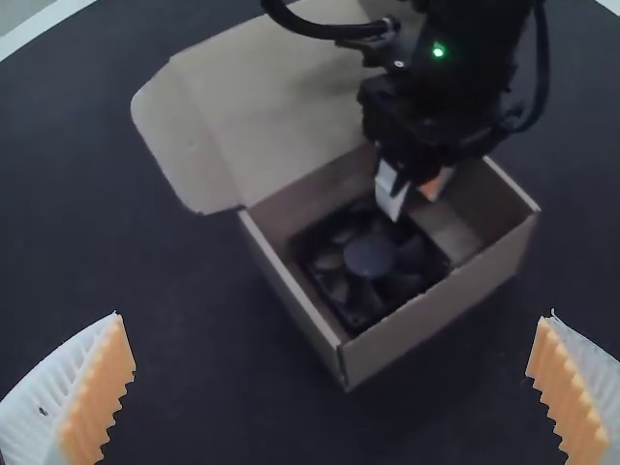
Q1. 20 cm — is pixel (449, 73) closer than that to the camera?
A1. no

Q2. Would you say pixel (343, 325) sits under 33 cm away from the camera?
A2. no

Q3. Quick one: depth of pixel (104, 138)? Measure in cm.
A3. Roughly 56.9 cm.

